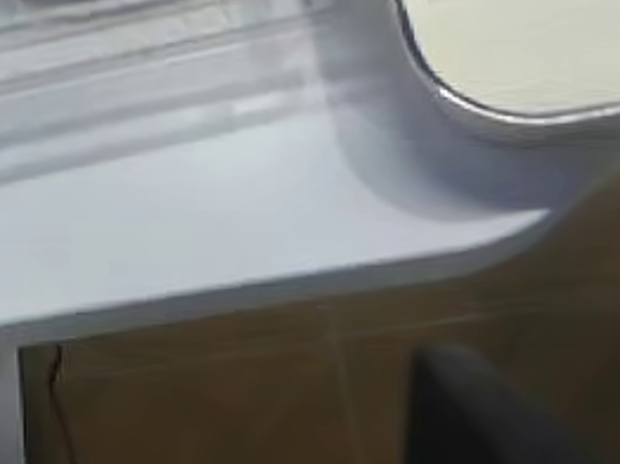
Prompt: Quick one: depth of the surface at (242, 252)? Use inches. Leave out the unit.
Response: 11.4

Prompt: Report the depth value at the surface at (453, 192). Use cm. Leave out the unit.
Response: 29.8

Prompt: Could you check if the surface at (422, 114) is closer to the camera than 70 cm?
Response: Yes.

